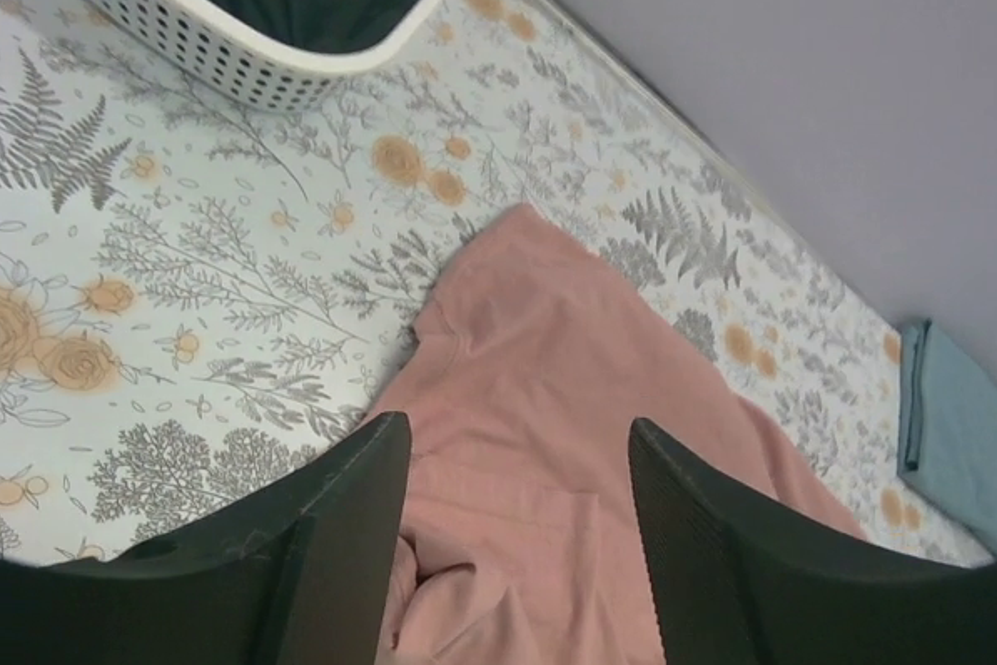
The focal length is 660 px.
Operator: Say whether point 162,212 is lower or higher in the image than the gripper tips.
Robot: higher
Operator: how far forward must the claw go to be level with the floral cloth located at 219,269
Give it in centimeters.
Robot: 19.5 cm
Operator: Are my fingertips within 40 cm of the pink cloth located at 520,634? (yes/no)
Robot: yes
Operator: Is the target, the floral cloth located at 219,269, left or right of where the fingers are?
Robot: left
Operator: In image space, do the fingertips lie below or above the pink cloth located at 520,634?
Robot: above
